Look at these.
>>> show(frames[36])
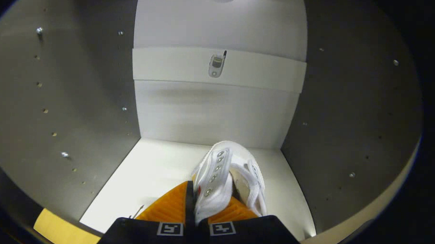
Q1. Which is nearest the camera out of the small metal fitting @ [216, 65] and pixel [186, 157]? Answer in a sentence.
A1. The small metal fitting @ [216, 65] sits closer.

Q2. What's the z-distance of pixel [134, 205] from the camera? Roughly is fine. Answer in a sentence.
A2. That's 176 millimeters.

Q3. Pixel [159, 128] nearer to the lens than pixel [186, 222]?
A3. No.

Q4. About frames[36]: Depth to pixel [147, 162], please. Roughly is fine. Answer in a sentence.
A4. Its depth is about 271 millimeters.

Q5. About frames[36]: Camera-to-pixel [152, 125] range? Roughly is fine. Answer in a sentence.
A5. I'd estimate 324 millimeters.

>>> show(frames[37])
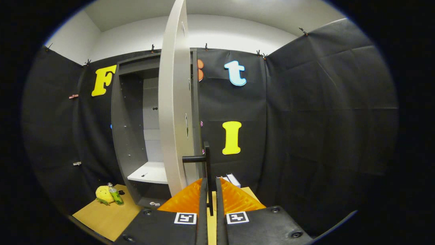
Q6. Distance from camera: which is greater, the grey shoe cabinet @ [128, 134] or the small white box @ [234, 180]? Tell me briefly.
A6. The small white box, I'd say.

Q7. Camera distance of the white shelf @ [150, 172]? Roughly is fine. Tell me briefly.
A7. Depth: 548 millimeters.

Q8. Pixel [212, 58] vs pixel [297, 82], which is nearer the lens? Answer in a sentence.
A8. That's pixel [297, 82].

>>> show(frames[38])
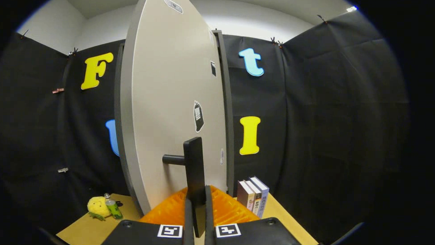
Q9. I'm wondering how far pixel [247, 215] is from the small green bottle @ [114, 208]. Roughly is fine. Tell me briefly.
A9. roughly 735 millimeters

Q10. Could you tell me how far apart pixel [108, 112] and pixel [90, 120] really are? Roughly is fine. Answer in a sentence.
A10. The distance is about 165 millimeters.

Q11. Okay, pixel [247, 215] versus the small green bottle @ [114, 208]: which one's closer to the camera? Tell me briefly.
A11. Closer: pixel [247, 215]

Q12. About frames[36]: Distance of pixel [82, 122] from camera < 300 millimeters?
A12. Yes.

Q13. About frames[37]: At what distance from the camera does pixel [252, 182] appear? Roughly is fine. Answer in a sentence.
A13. It's roughly 1137 millimeters from the lens.

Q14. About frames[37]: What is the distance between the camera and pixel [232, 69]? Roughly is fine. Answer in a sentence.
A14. The depth is 1062 millimeters.

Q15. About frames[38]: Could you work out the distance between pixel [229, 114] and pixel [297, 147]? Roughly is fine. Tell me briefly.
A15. Roughly 893 millimeters in a straight line.

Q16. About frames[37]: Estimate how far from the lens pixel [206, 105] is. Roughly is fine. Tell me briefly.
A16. 1022 millimeters, roughly.

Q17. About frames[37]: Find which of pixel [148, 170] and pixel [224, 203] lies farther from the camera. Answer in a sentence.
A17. Pixel [148, 170] is further away.

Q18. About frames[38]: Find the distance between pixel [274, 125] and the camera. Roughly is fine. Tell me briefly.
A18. Approximately 1096 millimeters.

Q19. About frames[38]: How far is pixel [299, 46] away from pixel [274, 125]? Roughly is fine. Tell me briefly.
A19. Straight line: 776 millimeters.

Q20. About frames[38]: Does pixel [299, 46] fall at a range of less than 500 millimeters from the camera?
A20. No.

